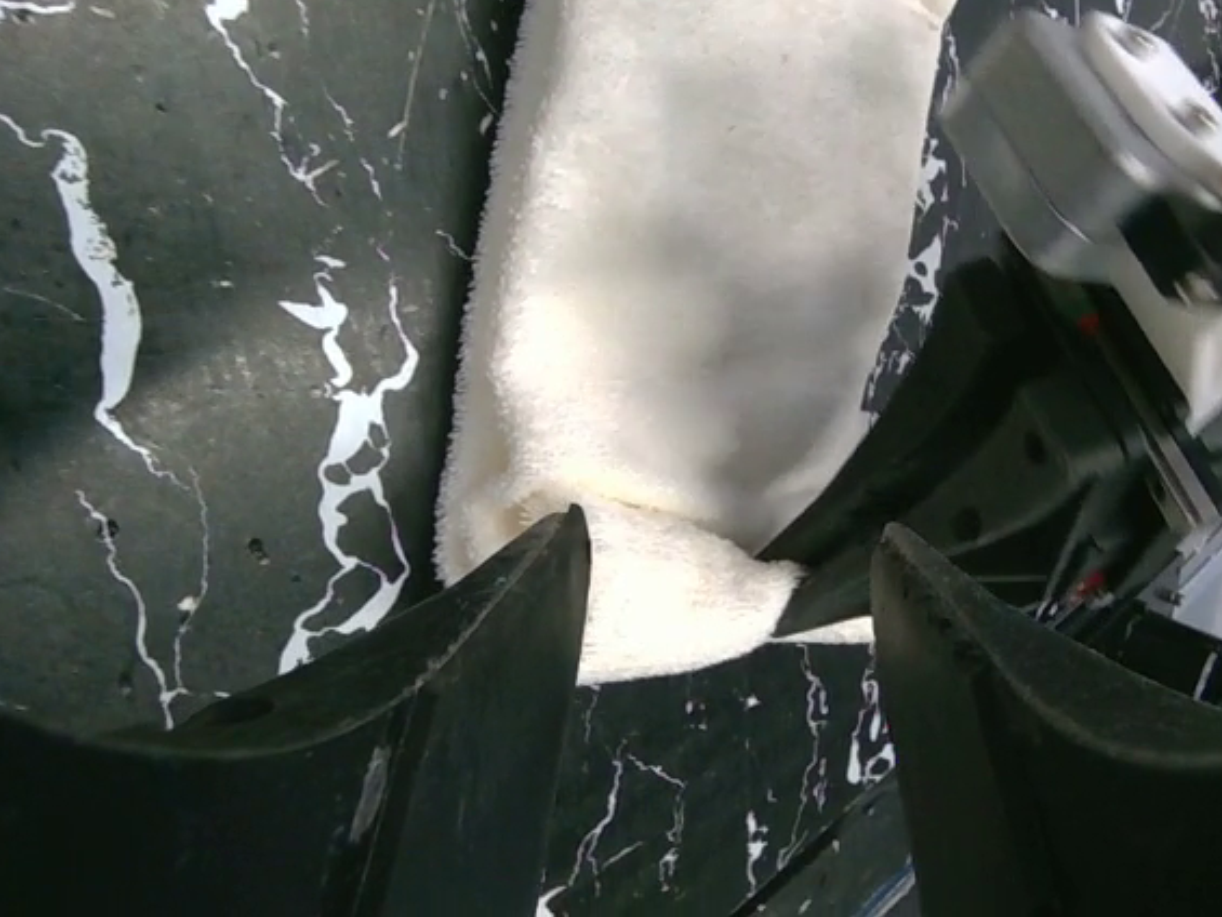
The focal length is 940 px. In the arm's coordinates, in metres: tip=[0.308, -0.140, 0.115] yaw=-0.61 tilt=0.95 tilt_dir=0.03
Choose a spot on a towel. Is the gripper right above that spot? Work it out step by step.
Towel: at (723, 65)
Spot straight below the gripper: (409, 389)
Error right in the picture ≈ 0.092 m
Error up in the picture ≈ 0.068 m
Picture right, in the arm's axes = (cos(yaw), sin(yaw)) = (cos(-0.61), sin(-0.61)) = (0.820, -0.573)
Picture up, in the arm's axes = (-sin(yaw), cos(yaw)) = (0.573, 0.820)
Move = error right × picture right + error up × picture up = 0.092 × (0.820, -0.573) + 0.068 × (0.573, 0.820) = (0.114, 0.003) m
Target = tip + move = (0.308, -0.140) + (0.114, 0.003) = (0.422, -0.137) m
Length of the move = √(0.114² + 0.003²) = 0.114 m
Lined up (within 0.02 m)? 0.114 ≥ 0.02, so no
